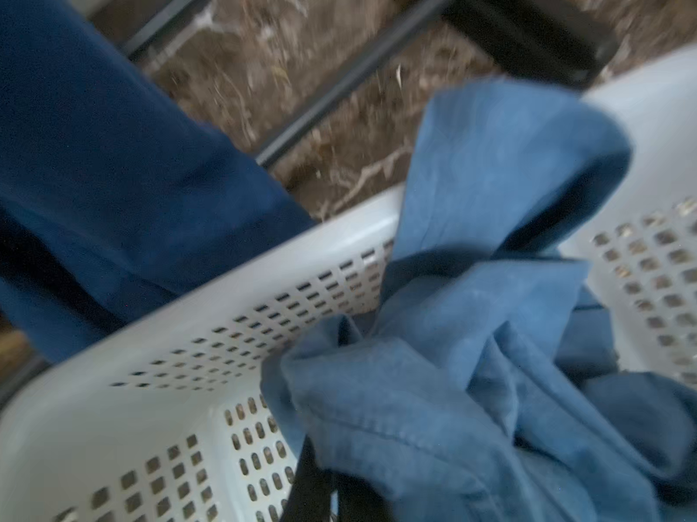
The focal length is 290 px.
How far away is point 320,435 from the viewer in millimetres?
70

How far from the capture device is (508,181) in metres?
0.111

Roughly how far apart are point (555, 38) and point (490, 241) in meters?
0.172

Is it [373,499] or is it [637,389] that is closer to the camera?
[373,499]

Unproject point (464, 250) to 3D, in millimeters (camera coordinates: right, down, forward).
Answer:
(47, -4, 123)

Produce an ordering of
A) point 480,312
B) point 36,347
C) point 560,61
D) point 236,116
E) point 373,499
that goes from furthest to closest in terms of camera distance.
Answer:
point 236,116
point 560,61
point 36,347
point 480,312
point 373,499

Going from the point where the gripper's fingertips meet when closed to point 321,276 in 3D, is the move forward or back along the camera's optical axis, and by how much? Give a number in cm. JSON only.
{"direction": "forward", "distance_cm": 3.0}

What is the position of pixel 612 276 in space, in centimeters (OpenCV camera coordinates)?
(16.0, 0.9, 18.6)

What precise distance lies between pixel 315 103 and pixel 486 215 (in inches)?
6.11

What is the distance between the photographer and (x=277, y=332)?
152mm

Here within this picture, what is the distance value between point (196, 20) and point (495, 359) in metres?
0.355

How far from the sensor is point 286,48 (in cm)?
25.8

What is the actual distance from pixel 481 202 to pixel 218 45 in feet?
0.921

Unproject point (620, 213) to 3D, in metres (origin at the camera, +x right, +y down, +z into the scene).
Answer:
(0.149, -0.025, 0.168)

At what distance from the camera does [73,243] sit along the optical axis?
0.166 metres

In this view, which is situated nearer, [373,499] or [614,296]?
[373,499]

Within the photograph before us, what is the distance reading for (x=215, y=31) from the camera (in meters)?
0.267

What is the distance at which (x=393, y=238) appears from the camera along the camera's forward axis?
122 millimetres

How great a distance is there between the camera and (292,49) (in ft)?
0.847

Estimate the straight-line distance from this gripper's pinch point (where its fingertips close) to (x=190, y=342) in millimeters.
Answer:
72

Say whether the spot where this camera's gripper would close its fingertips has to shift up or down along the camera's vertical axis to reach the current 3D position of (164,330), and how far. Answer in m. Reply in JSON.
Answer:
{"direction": "up", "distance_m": 0.024}

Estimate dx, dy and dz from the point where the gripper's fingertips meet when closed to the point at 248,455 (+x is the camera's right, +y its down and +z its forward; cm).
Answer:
(-6.2, 7.1, 9.6)

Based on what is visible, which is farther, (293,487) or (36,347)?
(36,347)

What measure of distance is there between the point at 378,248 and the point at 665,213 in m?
0.149

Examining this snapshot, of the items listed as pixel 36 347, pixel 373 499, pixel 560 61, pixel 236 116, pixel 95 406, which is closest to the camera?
pixel 373 499

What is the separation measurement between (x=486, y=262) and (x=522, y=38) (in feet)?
0.620

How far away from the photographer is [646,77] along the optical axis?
119 mm
